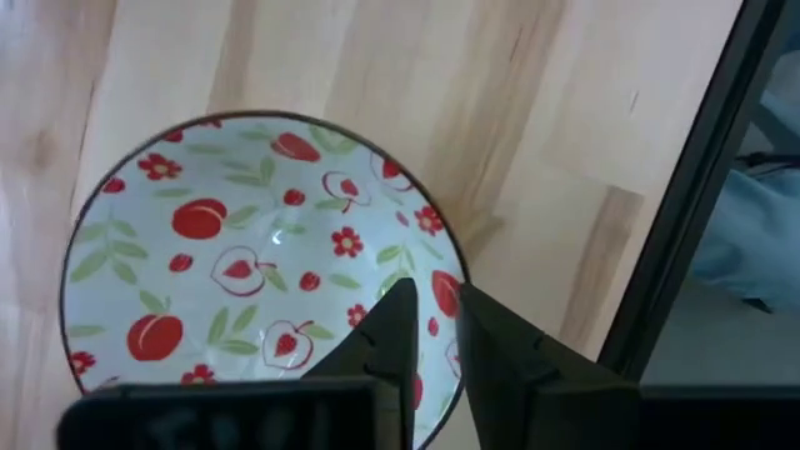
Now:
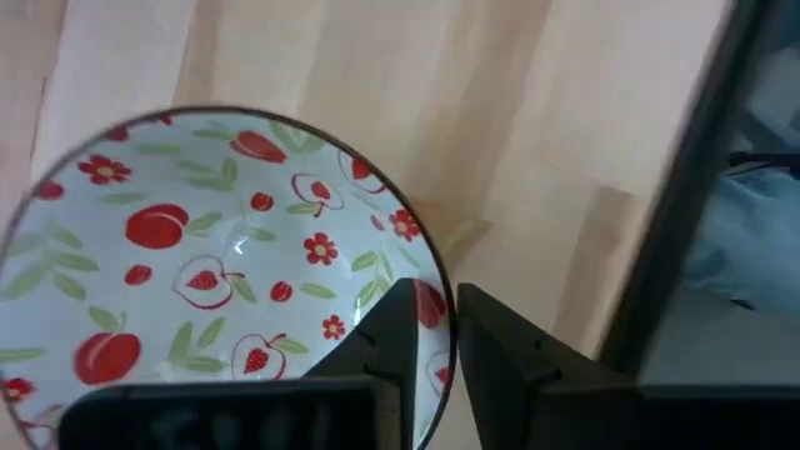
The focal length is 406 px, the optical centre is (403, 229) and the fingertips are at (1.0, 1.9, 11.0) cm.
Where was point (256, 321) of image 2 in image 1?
[286, 309]
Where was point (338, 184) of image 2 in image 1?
[366, 182]
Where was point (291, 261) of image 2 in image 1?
[319, 253]
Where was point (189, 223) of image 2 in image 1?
[227, 216]
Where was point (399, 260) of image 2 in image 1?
[422, 253]
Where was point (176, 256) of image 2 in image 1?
[215, 247]
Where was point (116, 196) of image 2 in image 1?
[167, 191]
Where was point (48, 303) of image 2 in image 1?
[106, 286]
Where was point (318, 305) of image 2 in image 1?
[343, 294]
